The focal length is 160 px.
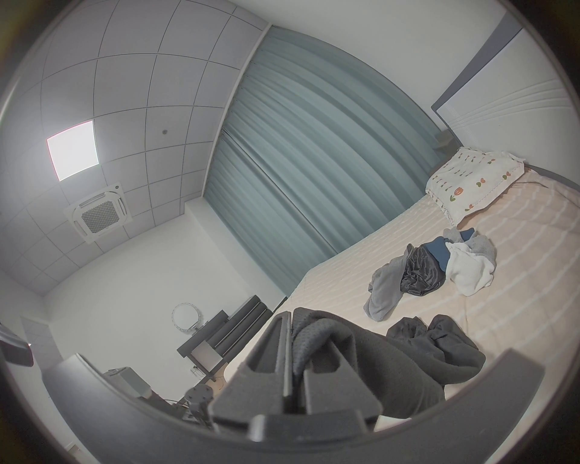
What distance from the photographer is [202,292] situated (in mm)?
2589

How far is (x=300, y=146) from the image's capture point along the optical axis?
1.60m

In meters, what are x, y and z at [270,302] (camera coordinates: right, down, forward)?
(-0.371, 1.348, 2.861)

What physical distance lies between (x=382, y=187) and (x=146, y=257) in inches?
152.12

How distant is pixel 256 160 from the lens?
200.4 centimetres

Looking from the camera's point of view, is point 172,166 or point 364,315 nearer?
point 364,315

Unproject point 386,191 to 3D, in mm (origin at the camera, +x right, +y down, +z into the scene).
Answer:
(927, -398, 1326)

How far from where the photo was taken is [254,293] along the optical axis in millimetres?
2797

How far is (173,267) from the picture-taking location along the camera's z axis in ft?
8.28

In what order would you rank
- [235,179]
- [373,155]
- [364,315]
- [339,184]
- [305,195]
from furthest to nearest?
1. [235,179]
2. [305,195]
3. [339,184]
4. [373,155]
5. [364,315]

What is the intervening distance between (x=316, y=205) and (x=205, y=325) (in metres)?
2.47

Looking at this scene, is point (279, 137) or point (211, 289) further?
point (211, 289)

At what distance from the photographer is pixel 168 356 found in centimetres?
171.2

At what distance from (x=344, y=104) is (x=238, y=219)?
95.06 inches

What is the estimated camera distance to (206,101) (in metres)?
1.53

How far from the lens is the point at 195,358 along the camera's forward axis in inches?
73.34

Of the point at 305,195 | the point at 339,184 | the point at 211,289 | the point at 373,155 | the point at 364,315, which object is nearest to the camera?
the point at 364,315

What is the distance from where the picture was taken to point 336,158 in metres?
1.46

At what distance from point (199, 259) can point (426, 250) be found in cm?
339.5

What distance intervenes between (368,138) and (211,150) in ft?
8.00

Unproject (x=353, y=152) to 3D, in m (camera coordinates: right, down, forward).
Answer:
(0.620, -0.770, 1.342)

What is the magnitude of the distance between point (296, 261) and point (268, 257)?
2.072ft

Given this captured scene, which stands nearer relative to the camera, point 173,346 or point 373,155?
point 373,155
